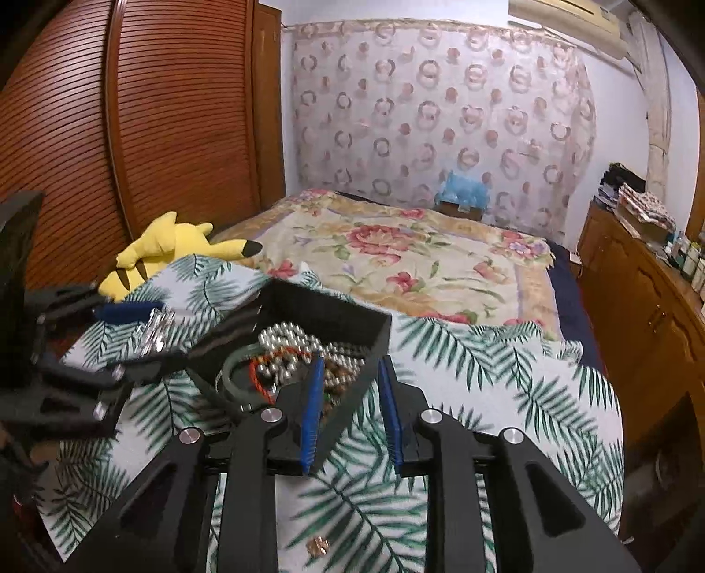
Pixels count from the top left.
> Depth check: which is nearer the camera, the spot at (233,144) or the spot at (322,108)? Answer in a sentence.
That's the spot at (233,144).
> Looking at this photo, what's the depth of the spot at (539,455)? Answer in a sentence.
I'd say 5.4 centimetres.
> Need depth of the spot at (123,294) from the camera. Tell me briefly.
50.5 centimetres.
> distance from the spot at (287,507) to the spot at (322,108)? Tell me briefly.
About 228.4 centimetres.
> distance from camera to the spot at (287,507)? Answer in a sentence.
The camera is 14.6 centimetres from the spot at (287,507).
> depth from camera for the spot at (221,405)
Tell me briefly.
About 17.9 centimetres from the camera.
